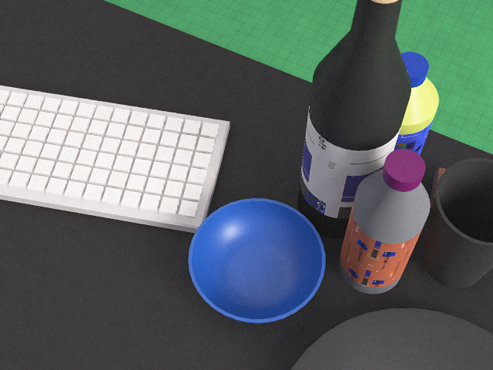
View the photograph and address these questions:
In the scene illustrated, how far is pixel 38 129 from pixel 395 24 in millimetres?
406

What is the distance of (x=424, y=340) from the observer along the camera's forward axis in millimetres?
624

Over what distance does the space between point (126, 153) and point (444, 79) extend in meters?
1.150

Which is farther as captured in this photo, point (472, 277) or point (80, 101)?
point (80, 101)

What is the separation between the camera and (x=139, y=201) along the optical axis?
69.3 cm

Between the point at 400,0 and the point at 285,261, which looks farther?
the point at 285,261

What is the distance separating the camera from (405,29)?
177.0cm

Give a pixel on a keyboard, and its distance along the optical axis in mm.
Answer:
(108, 159), 717 mm

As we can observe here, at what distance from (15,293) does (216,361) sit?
0.648 ft

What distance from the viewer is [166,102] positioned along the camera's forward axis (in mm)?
776

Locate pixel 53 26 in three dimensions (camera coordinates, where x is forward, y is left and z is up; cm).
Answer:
(83.4, 22.5, 18.4)

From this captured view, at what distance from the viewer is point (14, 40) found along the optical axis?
32.39 inches

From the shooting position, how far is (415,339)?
625mm

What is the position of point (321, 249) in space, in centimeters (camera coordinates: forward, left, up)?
(64.4, -6.8, -5.8)

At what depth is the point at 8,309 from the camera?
25.64 inches

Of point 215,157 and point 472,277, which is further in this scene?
point 215,157

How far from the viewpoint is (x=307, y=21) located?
1.785 meters

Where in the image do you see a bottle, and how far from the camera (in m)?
[385, 223], 0.555 m

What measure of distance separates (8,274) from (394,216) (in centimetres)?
36.1
